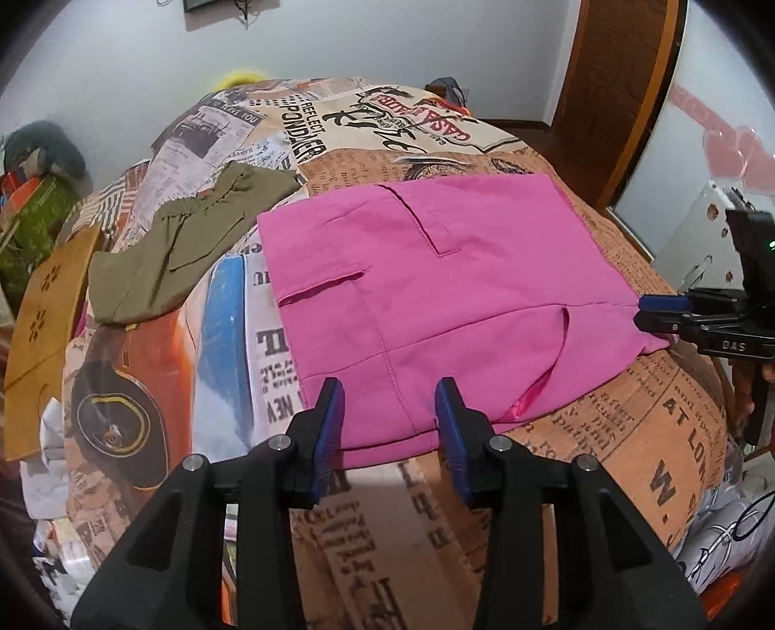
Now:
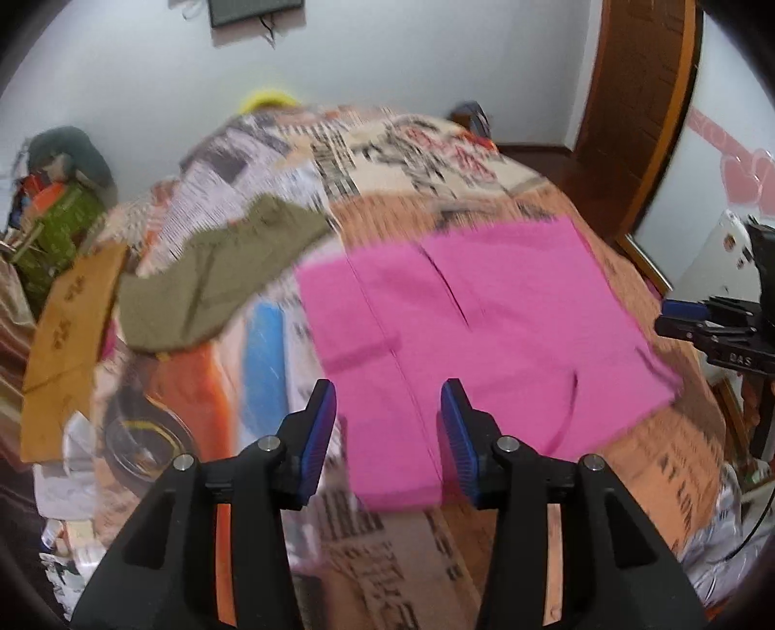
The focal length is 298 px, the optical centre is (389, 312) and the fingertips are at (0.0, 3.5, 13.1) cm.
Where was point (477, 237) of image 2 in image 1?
[449, 182]
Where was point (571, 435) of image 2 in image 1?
[563, 371]
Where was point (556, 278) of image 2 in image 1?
[535, 223]
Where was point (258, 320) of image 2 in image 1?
[222, 275]
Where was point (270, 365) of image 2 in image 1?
[230, 316]
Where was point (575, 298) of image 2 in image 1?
[556, 242]
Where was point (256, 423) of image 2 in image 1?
[214, 376]
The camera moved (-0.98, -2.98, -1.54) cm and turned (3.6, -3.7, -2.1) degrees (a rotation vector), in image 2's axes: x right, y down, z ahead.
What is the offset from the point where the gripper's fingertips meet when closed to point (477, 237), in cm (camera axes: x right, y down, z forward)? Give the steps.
Same point in image 1: (449, 182)
Lens distortion: too large to triangulate
Estimated depth: about 28.9 cm
Right of the camera: about 9.0 cm
Down from the camera: about -7.7 cm
Offset = (right, down, depth) - fingertips = (9.0, -7.7, 28.9) - (0.0, 3.5, 13.1) = (9.0, -11.2, 15.8) cm
If I closed now, would that point be between the fingertips? no
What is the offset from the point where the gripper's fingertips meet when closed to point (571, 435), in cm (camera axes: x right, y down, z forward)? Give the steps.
Same point in image 1: (563, 371)
Lens distortion: too large to triangulate
Estimated depth: about 14.2 cm
Right of the camera: about 10.9 cm
Down from the camera: about 7.4 cm
Offset = (right, down, depth) - fingertips = (10.9, 7.4, 14.2) - (0.0, 3.5, 13.1) = (10.9, 3.9, 1.1) cm
If I closed now, would that point be between the fingertips? no
